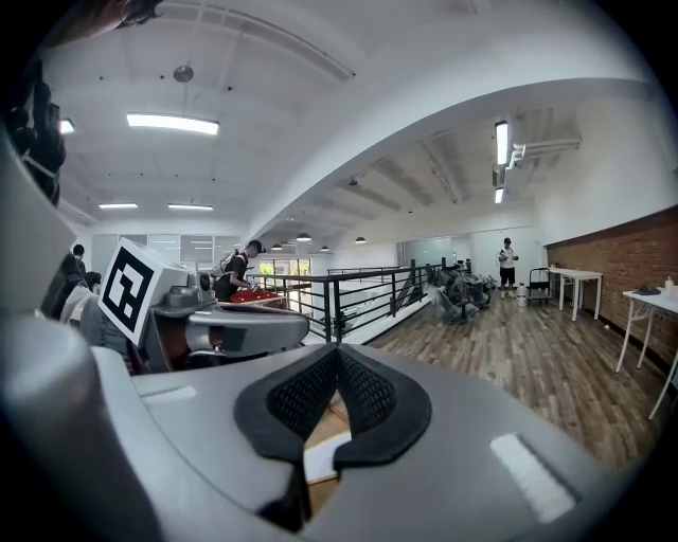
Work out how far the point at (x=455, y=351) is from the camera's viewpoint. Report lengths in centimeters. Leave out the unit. 155.2
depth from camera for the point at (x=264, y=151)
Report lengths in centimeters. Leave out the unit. 286.8
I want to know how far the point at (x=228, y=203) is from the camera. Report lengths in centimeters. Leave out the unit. 456.6
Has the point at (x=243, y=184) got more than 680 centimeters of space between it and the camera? no
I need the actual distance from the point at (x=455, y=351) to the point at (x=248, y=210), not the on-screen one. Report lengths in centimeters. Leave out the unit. 627.1
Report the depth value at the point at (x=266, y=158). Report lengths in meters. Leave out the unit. 3.084
